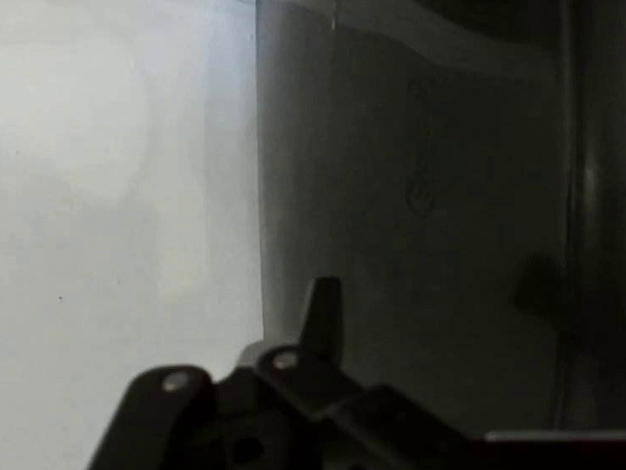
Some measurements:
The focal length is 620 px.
[request] Is pixel (155,35) out past 95 centimeters from the camera? Return JSON.
[reply] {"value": false}
[request] Pixel (204,24) — depth? Answer in centimeters. Return JSON.
[reply] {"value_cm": 41.5}
[request] Report the depth value at pixel (1,388). Answer in centimeters. Return JSON.
[reply] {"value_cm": 33.9}
[request] distance from camera to the point located at (55,235)? Answer in centimeters. Return JSON.
[reply] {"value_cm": 36.2}
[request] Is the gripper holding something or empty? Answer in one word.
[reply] Empty
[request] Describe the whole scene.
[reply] A black gripper reaches in from the bottom of the view. Behind it, a plain white surface fills the left side and meets a dark, slightly shiny surface along a straight edge. The right side is dim, with some soft reflections and shadows.
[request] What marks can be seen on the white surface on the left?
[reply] A few tiny dark specks
